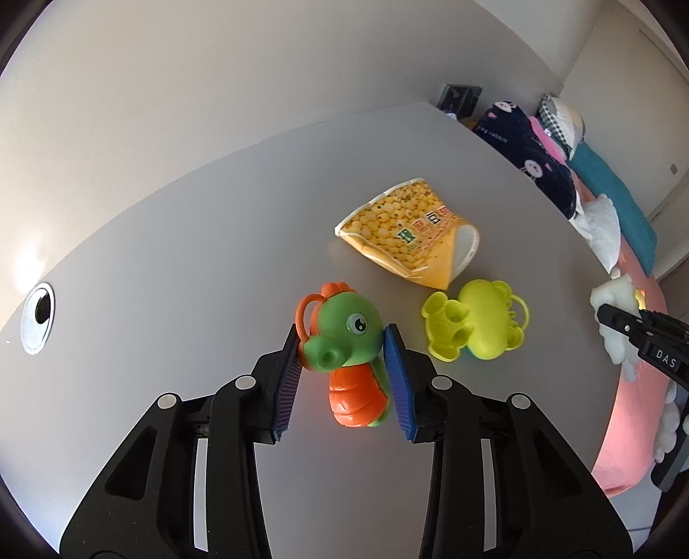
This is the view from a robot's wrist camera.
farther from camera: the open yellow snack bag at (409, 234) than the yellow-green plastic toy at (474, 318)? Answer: yes
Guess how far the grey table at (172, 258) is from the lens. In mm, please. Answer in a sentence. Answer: The grey table at (172, 258) lies at roughly 158 mm from the camera.
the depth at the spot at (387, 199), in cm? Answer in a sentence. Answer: The estimated depth of the spot at (387, 199) from the camera is 19.8 cm.
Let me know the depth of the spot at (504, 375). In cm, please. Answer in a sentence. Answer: Seen from the camera, the spot at (504, 375) lies at a depth of 16.2 cm.
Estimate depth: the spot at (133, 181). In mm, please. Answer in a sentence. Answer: The depth of the spot at (133, 181) is 158 mm.
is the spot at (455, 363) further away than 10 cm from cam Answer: yes
